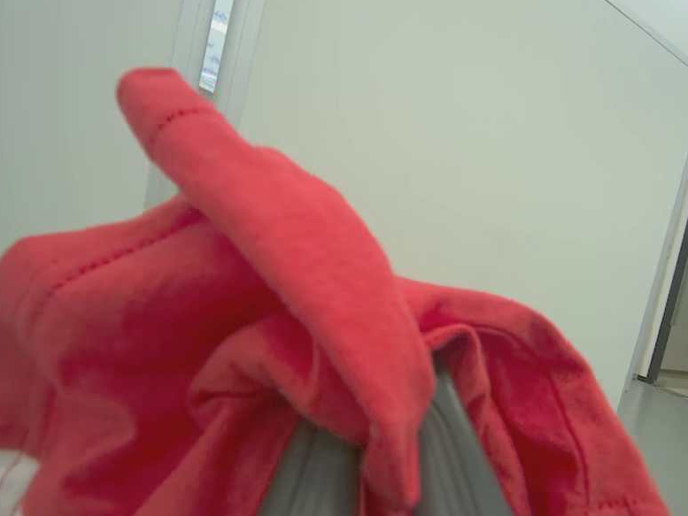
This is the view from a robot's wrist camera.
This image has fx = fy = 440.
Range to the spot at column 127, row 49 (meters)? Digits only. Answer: 0.487
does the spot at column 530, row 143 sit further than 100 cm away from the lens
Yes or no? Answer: no
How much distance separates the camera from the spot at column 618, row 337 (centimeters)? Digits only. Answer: 87.4
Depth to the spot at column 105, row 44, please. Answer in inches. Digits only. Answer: 18.8
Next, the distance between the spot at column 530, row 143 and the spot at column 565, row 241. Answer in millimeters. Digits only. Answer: 197
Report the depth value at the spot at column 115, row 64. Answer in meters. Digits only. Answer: 0.485
